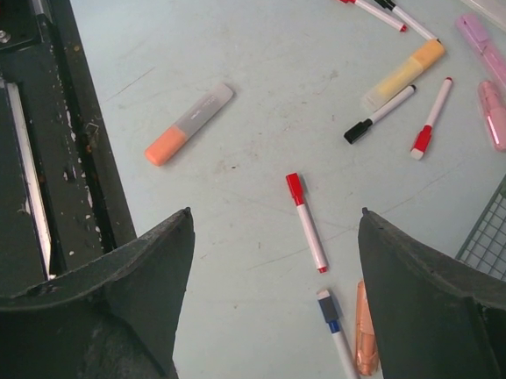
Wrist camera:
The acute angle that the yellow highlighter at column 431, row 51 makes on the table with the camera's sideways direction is 39°.
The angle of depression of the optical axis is 75°.
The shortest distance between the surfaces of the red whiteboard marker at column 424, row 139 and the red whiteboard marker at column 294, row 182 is 12.7 cm.
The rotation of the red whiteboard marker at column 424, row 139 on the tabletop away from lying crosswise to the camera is 60°.
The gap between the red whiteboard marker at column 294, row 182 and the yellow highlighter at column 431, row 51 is 11.7 cm.
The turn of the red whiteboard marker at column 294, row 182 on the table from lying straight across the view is 73°.
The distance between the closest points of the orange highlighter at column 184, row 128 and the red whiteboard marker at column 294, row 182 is 10.8 cm.
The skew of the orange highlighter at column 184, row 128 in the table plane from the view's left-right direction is 50°.
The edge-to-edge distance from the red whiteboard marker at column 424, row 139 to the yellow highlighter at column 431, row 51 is 2.4 cm.
